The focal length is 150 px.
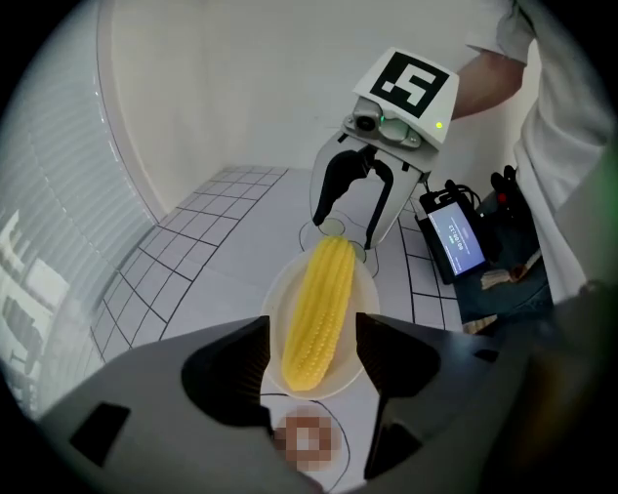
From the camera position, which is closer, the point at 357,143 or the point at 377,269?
the point at 357,143

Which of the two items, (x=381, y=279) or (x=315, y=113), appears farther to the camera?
(x=315, y=113)

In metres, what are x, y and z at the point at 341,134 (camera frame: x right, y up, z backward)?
(0.035, 0.122, -0.134)

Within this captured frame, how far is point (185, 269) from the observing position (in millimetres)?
183

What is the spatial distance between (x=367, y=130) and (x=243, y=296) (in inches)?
8.72

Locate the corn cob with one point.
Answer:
(318, 310)

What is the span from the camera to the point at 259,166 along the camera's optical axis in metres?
0.423

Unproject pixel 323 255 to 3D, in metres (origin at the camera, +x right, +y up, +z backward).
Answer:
(0.015, -0.008, -0.145)

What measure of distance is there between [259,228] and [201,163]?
0.320m

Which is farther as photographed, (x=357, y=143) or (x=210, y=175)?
(x=210, y=175)

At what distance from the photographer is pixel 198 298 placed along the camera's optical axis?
15.9 cm

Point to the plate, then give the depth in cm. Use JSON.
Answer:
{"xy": [274, 303], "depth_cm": 15.5}

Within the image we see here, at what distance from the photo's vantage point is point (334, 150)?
0.138m

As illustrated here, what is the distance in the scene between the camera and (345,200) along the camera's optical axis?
0.300 m

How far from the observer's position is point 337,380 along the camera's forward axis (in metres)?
0.102

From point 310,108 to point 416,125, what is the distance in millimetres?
314

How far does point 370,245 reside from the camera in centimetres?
13.6

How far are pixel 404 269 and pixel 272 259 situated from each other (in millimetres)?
191

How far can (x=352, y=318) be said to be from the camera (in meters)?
0.147
